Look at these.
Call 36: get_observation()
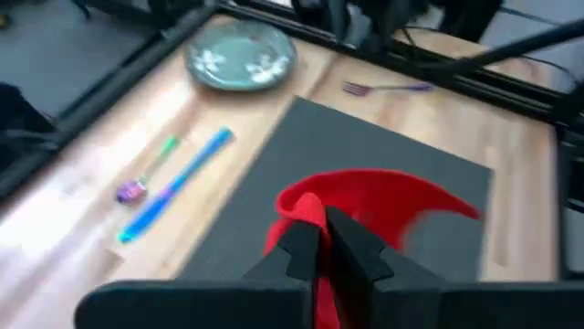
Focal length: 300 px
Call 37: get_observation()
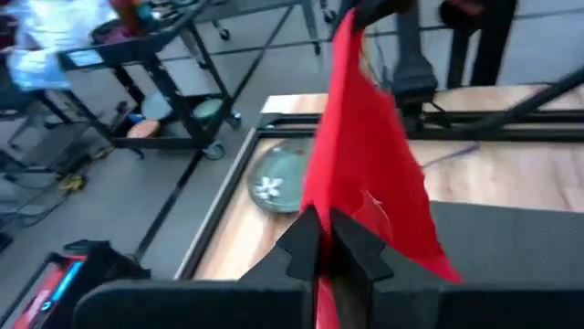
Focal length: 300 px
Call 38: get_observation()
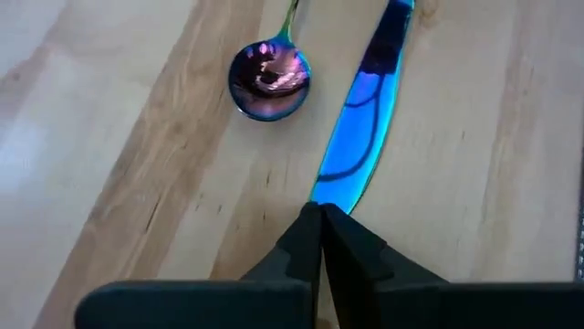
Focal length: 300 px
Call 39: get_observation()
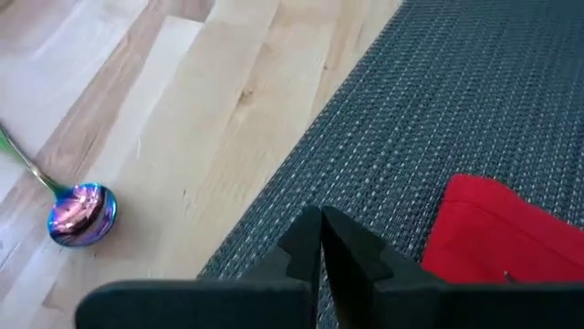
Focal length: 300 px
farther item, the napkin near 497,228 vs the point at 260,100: point at 260,100
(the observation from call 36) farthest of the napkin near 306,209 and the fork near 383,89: fork
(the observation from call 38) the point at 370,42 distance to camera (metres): 0.121
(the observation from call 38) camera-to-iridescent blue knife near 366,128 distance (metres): 0.115
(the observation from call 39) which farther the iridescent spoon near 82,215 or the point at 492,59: point at 492,59
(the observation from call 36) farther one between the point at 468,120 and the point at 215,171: point at 468,120
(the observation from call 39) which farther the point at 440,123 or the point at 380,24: point at 380,24
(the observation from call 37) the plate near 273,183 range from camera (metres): 0.661
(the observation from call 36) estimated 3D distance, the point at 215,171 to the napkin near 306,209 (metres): 0.382
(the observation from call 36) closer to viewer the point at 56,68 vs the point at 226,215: point at 226,215
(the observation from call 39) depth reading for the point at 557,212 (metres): 0.171
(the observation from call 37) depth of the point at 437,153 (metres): 0.611
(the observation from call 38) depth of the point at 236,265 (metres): 0.101
